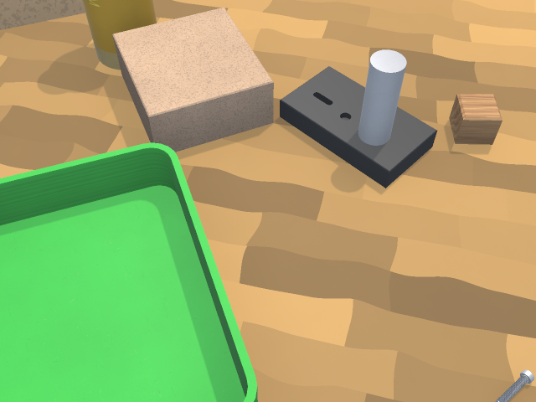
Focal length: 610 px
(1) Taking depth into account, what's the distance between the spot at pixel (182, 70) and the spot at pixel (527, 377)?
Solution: 27.0 cm
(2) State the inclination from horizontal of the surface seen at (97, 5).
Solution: 90 deg
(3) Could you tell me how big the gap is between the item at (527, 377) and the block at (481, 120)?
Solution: 15.9 cm
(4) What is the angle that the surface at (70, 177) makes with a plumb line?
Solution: 0 deg
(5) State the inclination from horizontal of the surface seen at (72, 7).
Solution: 60 deg
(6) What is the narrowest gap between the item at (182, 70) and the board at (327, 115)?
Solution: 0.7 cm
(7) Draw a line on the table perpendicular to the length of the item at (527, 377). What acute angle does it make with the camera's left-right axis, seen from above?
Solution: 52 deg
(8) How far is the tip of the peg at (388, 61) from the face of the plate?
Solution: 5.8 cm
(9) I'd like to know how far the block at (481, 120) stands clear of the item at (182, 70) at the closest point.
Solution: 12.2 cm
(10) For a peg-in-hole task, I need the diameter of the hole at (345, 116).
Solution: 0.7 cm
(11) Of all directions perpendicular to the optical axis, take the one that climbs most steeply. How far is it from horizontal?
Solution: 39 deg
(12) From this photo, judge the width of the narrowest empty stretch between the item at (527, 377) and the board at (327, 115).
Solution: 13.3 cm
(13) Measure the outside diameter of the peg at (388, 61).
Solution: 2.1 cm
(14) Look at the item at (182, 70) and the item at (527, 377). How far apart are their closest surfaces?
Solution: 21.9 cm
